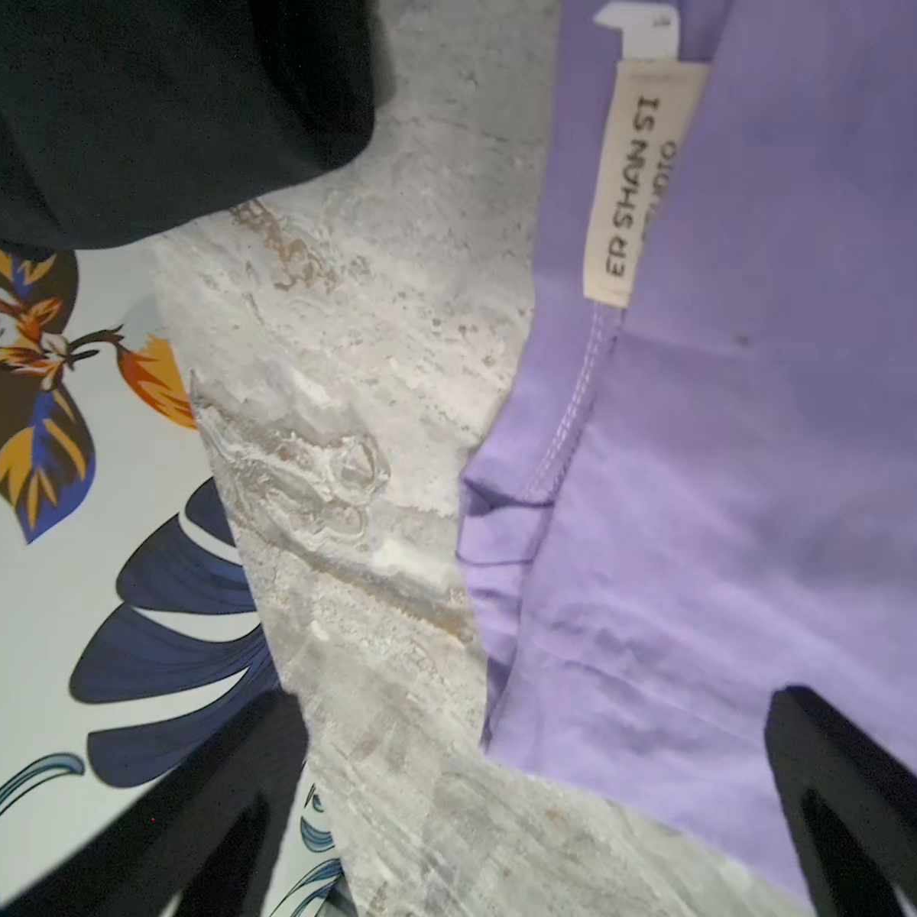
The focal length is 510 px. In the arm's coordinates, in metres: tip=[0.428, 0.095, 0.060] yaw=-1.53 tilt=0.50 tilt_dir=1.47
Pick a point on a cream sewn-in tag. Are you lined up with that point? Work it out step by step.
Cream sewn-in tag: pixel (661, 87)
Where the gripper would land: (626, 566)
Gap right in the picture ≈ 0.001 m
Gap up in the picture ≈ 0.101 m
Picture right, in the arm's axes = (cos(yaw), sin(yaw)) = (cos(-1.53), sin(-1.53)) = (0.041, -0.999)
Picture up, in the arm's axes = (-sin(yaw), cos(yaw)) = (0.999, 0.041)
Move = gap right × picture right + gap up × picture up = 0.001 × (0.041, -0.999) + 0.101 × (0.999, 0.041) = (0.101, 0.003) m
New position = tip + move = (0.428, 0.095) + (0.101, 0.003) = (0.529, 0.098) m
Length of the move = √(0.101² + 0.003²) = 0.101 m
Lined up (within 0.02 m)? 0.101 ≥ 0.02, so no
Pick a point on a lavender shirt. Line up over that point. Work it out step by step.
Lavender shirt: pixel (900, 469)
Where the gripper would land: (626, 566)
Gap right in the picture ≈ 0.052 m
Gap up in the picture ≈ 0.039 m
Picture right, in the arm's axes = (cos(yaw), sin(yaw)) = (cos(-1.53), sin(-1.53)) = (0.041, -0.999)
Picture up, in the arm's axes = (-sin(yaw), cos(yaw)) = (0.999, 0.041)
Move = gap right × picture right + gap up × picture up = 0.052 × (0.041, -0.999) + 0.039 × (0.999, 0.041) = (0.041, -0.050) m
New position = tip + move = (0.428, 0.095) + (0.041, -0.050) = (0.469, 0.045) m
Length of the move = √(0.041² + (-0.050)²) = 0.065 m
Already lined up (within 0.02 m)? 0.065 ≥ 0.02, so no
